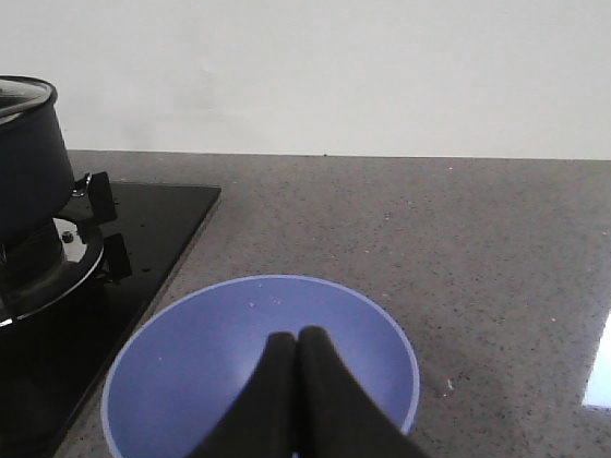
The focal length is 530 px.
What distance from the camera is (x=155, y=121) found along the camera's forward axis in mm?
671

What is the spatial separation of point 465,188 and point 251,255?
0.795 ft

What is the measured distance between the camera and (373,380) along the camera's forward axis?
0.29 metres

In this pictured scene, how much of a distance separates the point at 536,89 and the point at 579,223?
0.538ft

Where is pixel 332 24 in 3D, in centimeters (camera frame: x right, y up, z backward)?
(2.9, 22.1, -57.7)

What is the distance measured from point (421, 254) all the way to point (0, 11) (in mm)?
570

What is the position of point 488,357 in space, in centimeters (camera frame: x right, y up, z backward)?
(12.1, -8.5, -35.8)

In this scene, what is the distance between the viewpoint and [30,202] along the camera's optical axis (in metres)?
0.39

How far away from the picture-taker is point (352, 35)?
1.899 ft

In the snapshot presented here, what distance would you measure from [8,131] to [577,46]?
20.69 inches

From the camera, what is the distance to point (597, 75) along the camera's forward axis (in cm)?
55.9

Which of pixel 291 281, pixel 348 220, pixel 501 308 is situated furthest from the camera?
pixel 348 220

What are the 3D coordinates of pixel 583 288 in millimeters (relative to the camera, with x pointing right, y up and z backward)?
(213, -46, -417)

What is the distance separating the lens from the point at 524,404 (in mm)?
325

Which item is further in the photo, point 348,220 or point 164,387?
point 348,220

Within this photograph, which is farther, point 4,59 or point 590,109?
point 4,59

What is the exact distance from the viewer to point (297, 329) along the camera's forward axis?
12.73 inches

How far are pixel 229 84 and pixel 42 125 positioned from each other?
0.907 ft

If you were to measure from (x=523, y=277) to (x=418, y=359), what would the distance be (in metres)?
0.13

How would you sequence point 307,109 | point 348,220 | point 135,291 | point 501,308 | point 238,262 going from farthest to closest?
point 307,109
point 348,220
point 238,262
point 135,291
point 501,308

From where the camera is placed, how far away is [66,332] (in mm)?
393

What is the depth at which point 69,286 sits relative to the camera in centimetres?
42.9

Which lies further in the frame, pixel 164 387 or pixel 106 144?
pixel 106 144
